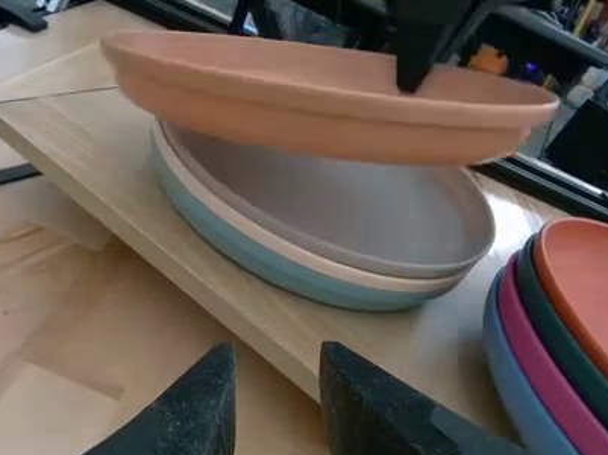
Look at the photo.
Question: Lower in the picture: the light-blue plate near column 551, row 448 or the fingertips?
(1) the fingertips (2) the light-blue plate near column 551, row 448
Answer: 2

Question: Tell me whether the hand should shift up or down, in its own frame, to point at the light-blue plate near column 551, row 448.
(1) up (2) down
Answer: 2

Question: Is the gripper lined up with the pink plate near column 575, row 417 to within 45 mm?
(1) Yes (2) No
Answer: 2

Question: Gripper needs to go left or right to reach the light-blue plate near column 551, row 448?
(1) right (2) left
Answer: 1

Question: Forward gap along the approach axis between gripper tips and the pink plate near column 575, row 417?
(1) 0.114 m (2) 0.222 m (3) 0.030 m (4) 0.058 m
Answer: 3

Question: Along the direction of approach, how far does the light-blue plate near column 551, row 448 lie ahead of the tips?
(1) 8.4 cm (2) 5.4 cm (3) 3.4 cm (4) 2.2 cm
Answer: 3

